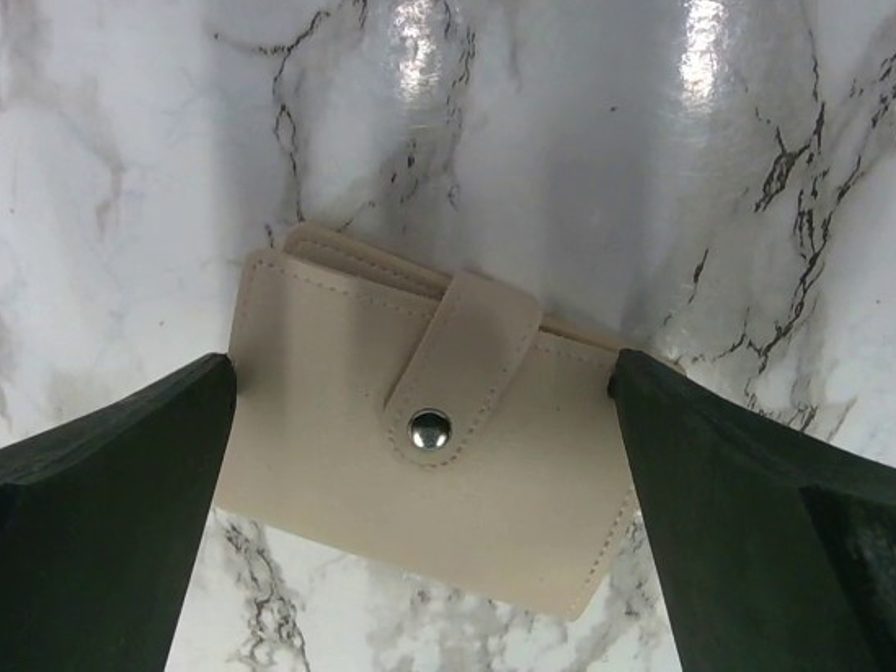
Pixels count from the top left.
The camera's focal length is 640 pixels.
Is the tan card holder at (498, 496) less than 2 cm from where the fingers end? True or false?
false
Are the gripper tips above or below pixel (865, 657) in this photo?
above
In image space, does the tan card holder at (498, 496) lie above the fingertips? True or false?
false
